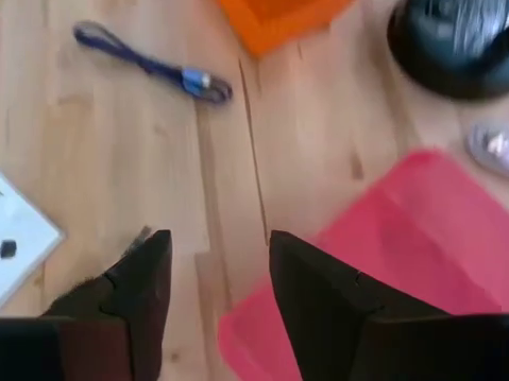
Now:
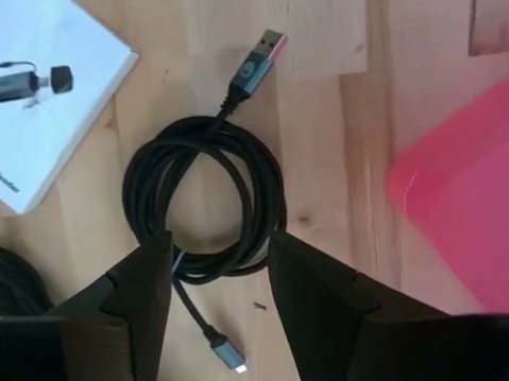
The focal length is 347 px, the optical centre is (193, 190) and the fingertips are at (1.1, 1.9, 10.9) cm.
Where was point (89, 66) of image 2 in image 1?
[30, 241]
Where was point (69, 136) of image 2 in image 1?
[4, 291]
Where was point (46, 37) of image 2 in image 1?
[4, 222]
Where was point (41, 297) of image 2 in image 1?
out of view
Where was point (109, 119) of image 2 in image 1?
[38, 278]
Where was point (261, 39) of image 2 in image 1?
[142, 230]
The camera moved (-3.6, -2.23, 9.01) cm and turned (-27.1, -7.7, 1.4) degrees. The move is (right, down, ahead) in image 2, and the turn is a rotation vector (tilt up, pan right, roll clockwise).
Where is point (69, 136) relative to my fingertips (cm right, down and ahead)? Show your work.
Same point in image 1: (4, 291)
Lens distortion: small, but the point shifts too little to triangulate reliably
Estimated depth ≈ 18.6 cm
Right of the camera = (x - centre x) × depth / focal length = (69 - 193) × 18.6 / 347 = -6.6 cm
Down from the camera = (y - centre y) × depth / focal length = (136 - 190) × 18.6 / 347 = -2.9 cm
From the fingertips = (right, down, depth) - fingertips = (-6.6, -2.9, 18.6) - (1.1, 1.9, 10.9) = (-7.7, -4.8, 7.7) cm
If I closed now, would that point be between the fingertips? no
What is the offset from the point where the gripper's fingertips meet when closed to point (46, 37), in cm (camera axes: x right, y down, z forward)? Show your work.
Same point in image 1: (4, 222)
Lens distortion: small, but the point shifts too little to triangulate reliably
Estimated depth ≈ 17.4 cm
Right of the camera = (x - centre x) × depth / focal length = (46 - 193) × 17.4 / 347 = -7.4 cm
Down from the camera = (y - centre y) × depth / focal length = (37 - 190) × 17.4 / 347 = -7.7 cm
From the fingertips = (right, down, depth) - fingertips = (-7.4, -7.7, 17.4) - (1.1, 1.9, 10.9) = (-8.5, -9.6, 6.5) cm
If I closed now, would that point be between the fingertips? no
